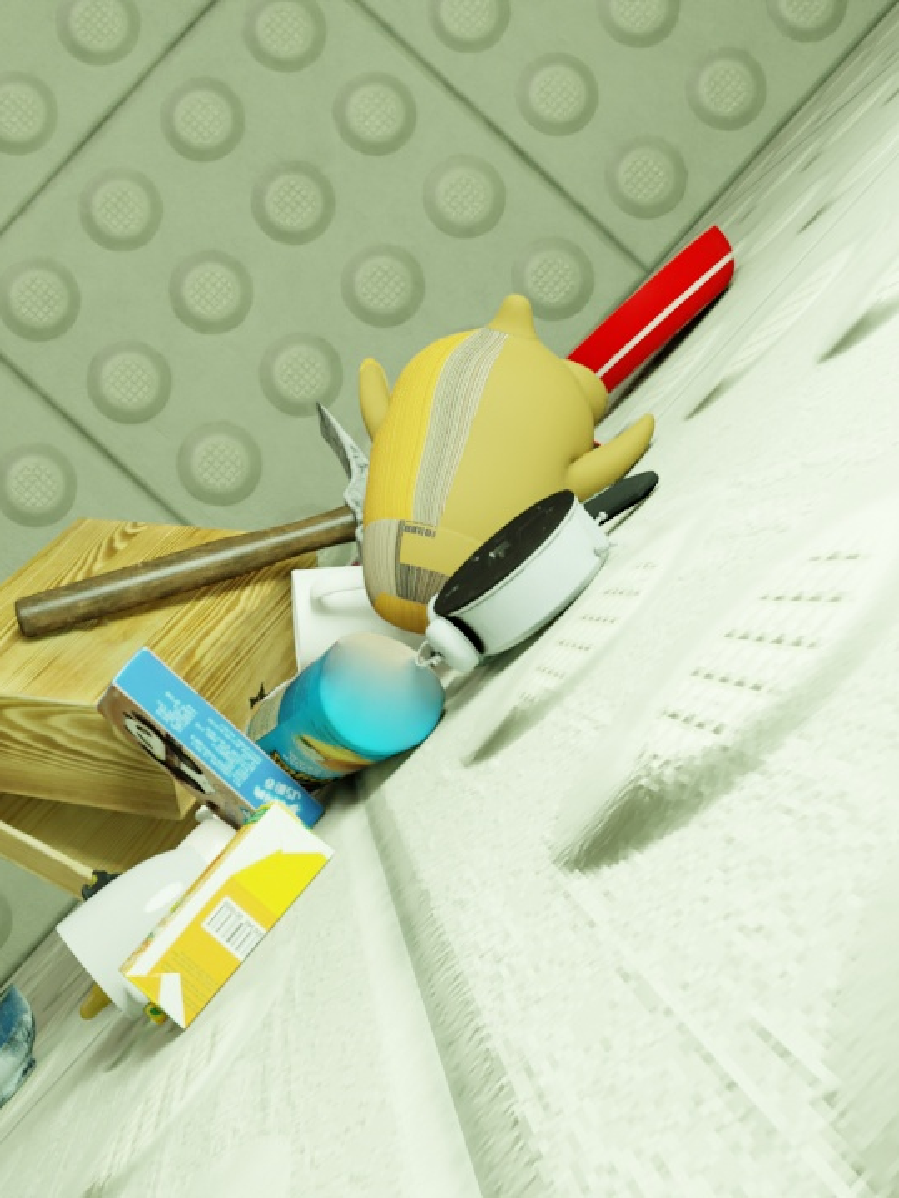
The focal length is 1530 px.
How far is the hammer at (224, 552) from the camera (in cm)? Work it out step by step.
Opposite edges: (24, 637), (347, 430)
Real span across the view ≈ 29.7 cm
Span in the image = √((347 - 24)² + (637 - 430)²) = 384 px
Distance from the camera = focal length × real span / span in the image = 1530 × 29.7 / 384 = 118.3 cm
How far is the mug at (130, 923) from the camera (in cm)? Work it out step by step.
Opposite edges: (174, 848), (105, 1004)
Real span across the view ≈ 9.9 cm
Span in the image = √((174 - 105)² + (1004 - 848)²) = 171 px
Distance from the camera = focal length × real span / span in the image = 1530 × 9.9 / 171 = 88.6 cm
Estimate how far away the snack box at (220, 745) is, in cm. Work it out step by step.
Opposite edges: (124, 664), (308, 827)
Real span across the view ≈ 15.6 cm
Span in the image = √((308 - 124)² + (827 - 664)²) = 246 px
Distance from the camera = focal length × real span / span in the image = 1530 × 15.6 / 246 = 97.0 cm
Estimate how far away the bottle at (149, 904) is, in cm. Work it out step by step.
Opposite edges: (198, 810), (92, 1016)
Real span across the view ≈ 14.5 cm
Span in the image = √((198 - 92)² + (1016 - 810)²) = 232 px
Distance from the camera = focal length × real span / span in the image = 1530 × 14.5 / 232 = 95.6 cm
